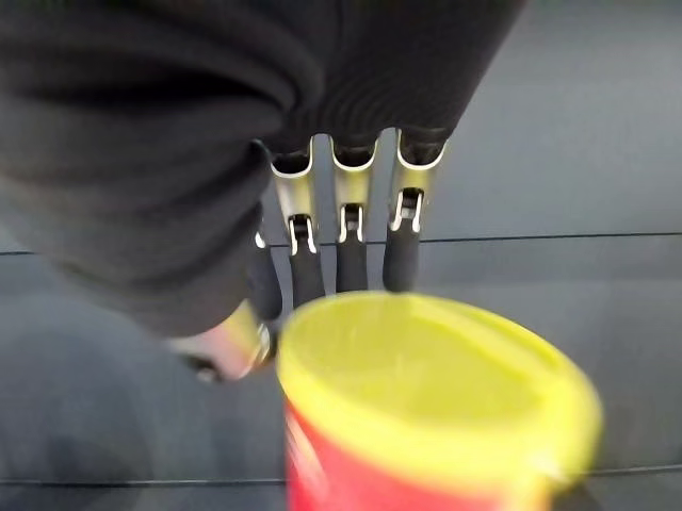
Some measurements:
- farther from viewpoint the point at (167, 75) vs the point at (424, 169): The point at (424, 169)
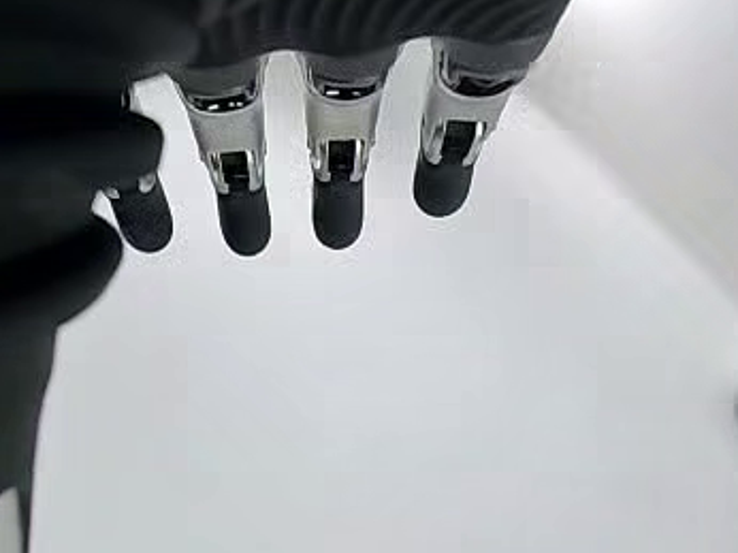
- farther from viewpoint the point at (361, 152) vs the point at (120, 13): The point at (361, 152)
